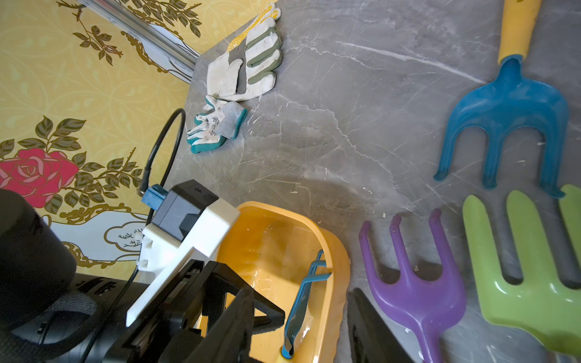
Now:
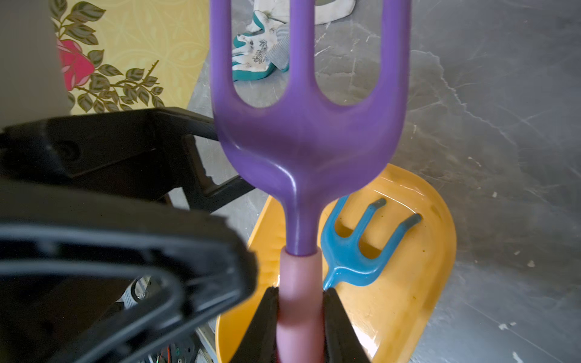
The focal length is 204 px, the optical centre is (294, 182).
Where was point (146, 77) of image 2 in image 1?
[126, 163]
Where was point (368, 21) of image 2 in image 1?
[286, 91]
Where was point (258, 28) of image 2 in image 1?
[211, 107]
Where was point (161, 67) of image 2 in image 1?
[139, 152]
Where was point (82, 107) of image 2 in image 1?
[68, 203]
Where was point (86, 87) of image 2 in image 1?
[72, 186]
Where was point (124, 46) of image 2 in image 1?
[104, 143]
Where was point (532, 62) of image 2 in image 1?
[389, 108]
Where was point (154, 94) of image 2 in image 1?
[134, 176]
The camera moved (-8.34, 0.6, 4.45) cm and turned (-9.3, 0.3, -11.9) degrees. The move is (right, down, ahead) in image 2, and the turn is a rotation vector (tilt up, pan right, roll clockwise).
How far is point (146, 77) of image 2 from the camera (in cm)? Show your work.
In image 1: (126, 163)
Lens distortion: small, but non-square pixels can throw off triangulation
Depth ~ 51.7 cm
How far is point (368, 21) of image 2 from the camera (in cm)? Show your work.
In image 1: (286, 91)
Lens distortion: small, but non-square pixels can throw off triangulation
Depth ~ 28.5 cm
